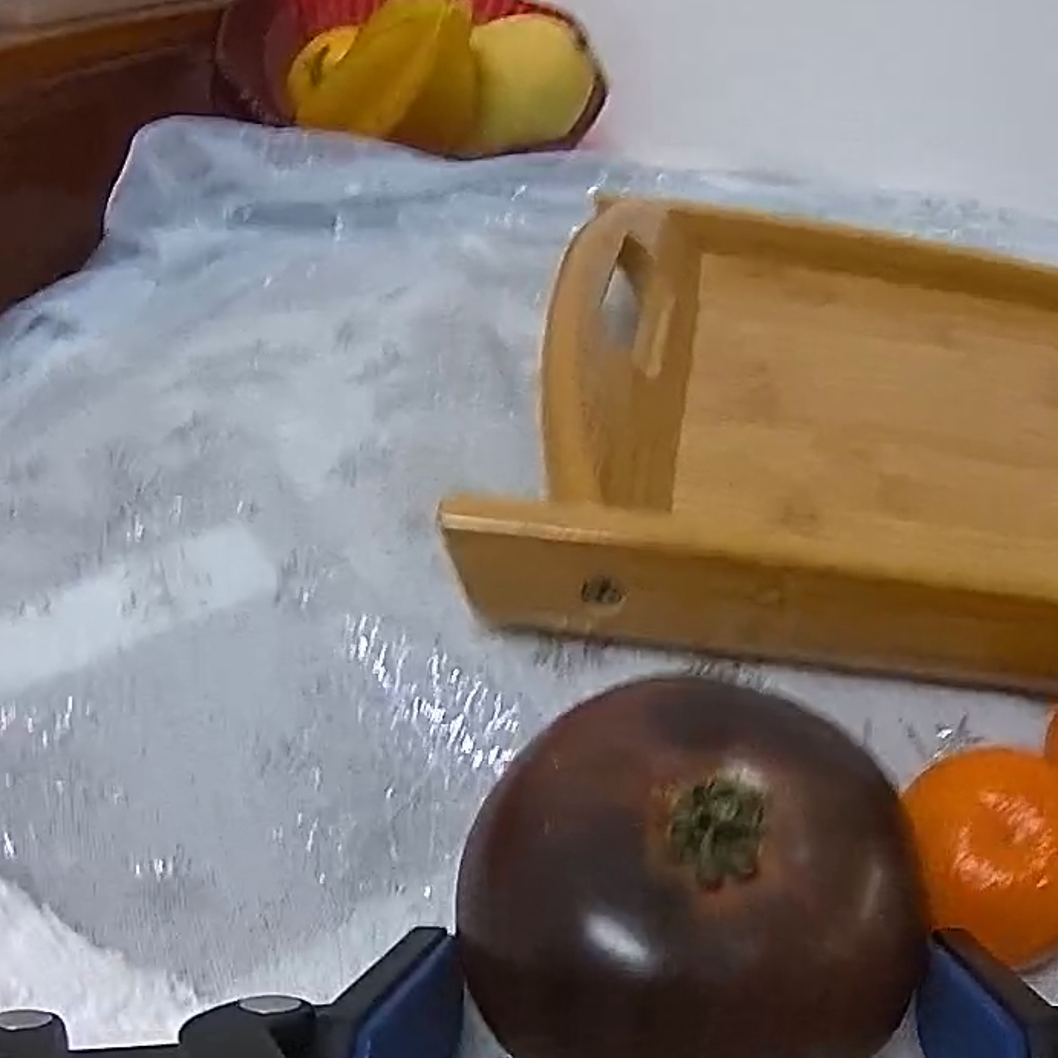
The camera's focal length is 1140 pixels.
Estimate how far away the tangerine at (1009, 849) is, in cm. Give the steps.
Physical size ≈ 3.5 cm
Opposite edges: (985, 747), (1036, 961)
Size in pixels = √((1036 − 985)² + (961 − 747)²) = 220 px
Depth = focal length × physical size ÷ size in pixels = 1140 × 3.5 ÷ 220 = 18.1 cm
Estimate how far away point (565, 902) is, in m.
0.13
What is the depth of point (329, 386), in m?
0.31
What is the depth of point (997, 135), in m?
0.70
